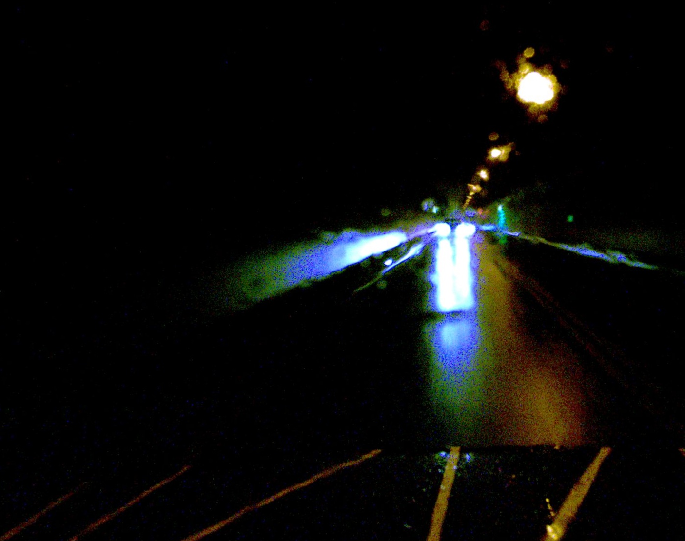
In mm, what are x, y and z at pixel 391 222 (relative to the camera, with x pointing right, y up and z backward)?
(2488, 2556, -23780)

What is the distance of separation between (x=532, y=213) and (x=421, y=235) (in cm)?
1035

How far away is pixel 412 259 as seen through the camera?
18288 millimetres

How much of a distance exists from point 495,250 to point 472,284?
36.0ft

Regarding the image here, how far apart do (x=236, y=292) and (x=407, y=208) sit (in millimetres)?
25077

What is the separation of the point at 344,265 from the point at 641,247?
10.5 metres

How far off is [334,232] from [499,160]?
14921 millimetres

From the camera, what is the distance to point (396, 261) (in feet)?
54.0

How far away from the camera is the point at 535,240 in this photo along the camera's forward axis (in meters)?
27.5

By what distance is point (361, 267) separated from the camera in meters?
14.7

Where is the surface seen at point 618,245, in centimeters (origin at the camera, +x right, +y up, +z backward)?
(1121, 88, -1637)

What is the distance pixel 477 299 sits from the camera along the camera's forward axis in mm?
8861

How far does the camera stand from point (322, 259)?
11.8m

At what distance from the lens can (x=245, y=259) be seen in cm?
806

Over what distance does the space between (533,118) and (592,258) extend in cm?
573

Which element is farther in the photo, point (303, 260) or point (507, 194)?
point (507, 194)

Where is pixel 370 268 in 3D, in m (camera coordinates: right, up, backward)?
(0.84, 0.04, -14.25)

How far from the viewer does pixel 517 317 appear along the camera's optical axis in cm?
704

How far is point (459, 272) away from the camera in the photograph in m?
13.0
